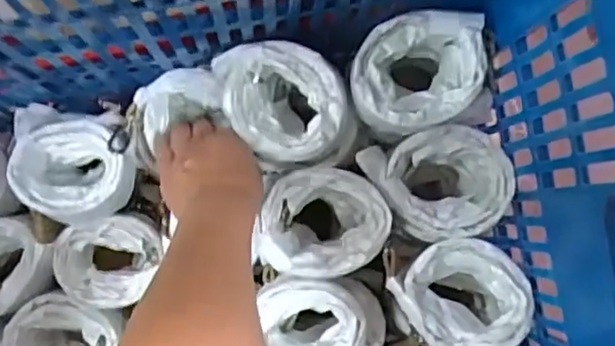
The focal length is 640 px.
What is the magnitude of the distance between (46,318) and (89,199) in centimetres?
12.4

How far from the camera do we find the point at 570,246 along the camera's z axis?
44.6 cm

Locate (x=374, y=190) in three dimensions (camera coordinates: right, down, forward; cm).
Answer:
(5.2, 1.3, 49.6)

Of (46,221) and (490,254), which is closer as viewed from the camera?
(490,254)

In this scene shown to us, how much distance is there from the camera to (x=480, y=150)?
1.665 ft

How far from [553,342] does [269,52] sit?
1.062 feet

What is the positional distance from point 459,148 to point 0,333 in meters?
0.442

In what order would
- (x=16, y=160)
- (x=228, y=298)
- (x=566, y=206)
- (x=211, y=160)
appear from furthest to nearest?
(x=16, y=160), (x=211, y=160), (x=566, y=206), (x=228, y=298)

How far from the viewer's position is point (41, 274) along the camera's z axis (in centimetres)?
57.9

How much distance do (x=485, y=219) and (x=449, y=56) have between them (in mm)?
133

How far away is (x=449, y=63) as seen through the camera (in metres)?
0.508

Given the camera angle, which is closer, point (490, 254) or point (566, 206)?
point (566, 206)

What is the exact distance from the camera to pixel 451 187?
610mm

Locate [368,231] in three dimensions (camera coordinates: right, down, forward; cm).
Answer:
(4.9, 4.6, 50.3)

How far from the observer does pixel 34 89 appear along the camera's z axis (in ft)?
1.806

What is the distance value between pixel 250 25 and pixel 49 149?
0.818 ft

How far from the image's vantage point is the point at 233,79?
511 mm

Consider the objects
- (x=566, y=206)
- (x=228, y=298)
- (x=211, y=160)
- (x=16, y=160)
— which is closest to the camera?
(x=228, y=298)

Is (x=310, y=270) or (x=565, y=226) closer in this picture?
(x=565, y=226)

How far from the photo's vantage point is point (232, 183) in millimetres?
458

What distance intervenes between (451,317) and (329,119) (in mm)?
186

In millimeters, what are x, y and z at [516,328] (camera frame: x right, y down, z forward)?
(160, 120, 488)

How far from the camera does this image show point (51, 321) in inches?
22.77
